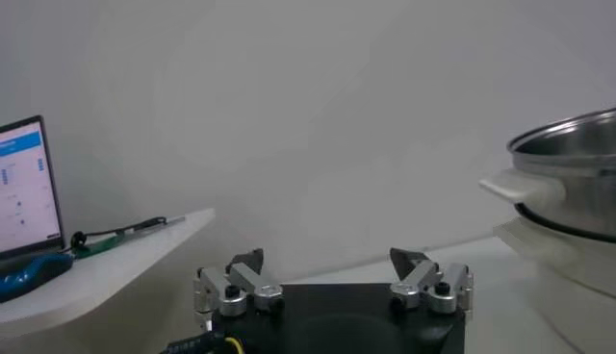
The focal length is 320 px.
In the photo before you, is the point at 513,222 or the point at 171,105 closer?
the point at 513,222

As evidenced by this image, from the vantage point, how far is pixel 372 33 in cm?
59.4

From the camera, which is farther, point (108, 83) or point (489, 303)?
point (108, 83)

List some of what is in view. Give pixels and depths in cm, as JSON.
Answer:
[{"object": "laptop", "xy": [24, 188], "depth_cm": 60.8}]

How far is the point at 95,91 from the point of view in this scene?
667mm

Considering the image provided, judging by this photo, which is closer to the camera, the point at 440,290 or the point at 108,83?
the point at 440,290

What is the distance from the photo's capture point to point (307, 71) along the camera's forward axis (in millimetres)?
619

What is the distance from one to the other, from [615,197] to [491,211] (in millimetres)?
401

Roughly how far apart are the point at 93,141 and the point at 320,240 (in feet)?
1.765

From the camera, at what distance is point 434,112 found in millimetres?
608

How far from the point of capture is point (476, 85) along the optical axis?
59.1cm

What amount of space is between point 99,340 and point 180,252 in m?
0.331

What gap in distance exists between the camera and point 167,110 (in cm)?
65.9

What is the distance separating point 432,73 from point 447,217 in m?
0.285

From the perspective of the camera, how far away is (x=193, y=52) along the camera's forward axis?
63.2cm

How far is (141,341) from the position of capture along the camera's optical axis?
0.765m

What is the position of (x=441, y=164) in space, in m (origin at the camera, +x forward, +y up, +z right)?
(0.626, 0.034, 0.263)

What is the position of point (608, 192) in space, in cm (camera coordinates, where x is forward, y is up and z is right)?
(25.4, -0.9, 24.3)
